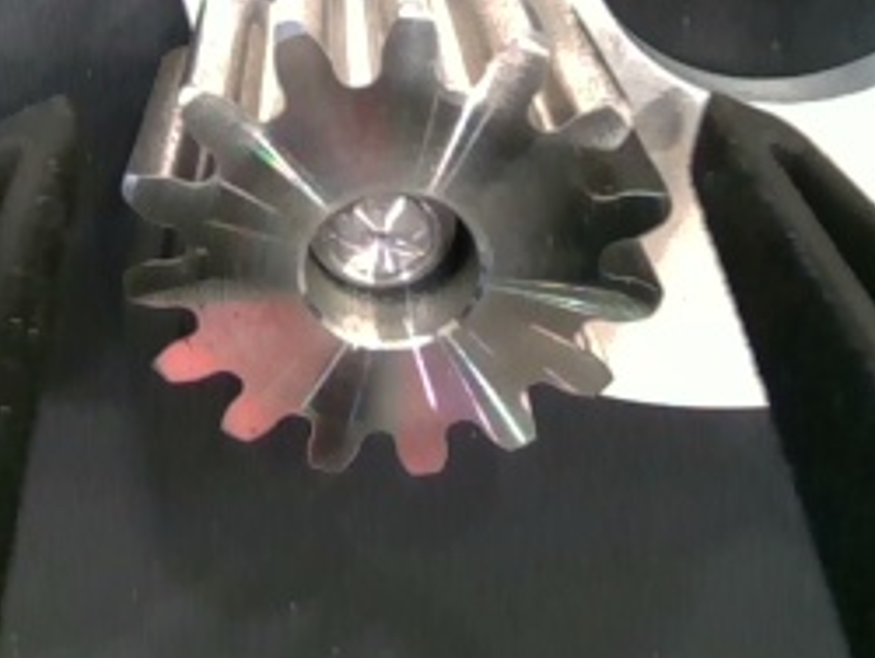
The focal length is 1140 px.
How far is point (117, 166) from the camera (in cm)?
14.5
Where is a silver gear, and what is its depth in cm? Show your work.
Location: (393, 180)
Endpoints: (127, 199), (663, 199)
Apparent size = 663 − 127 = 536 px
Actual size ≈ 4.8 cm
Depth = focal length × actual size / apparent size = 1140 × 4.8 / 536 = 10.2 cm
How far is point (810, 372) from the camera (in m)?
0.10
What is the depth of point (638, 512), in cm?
16.9
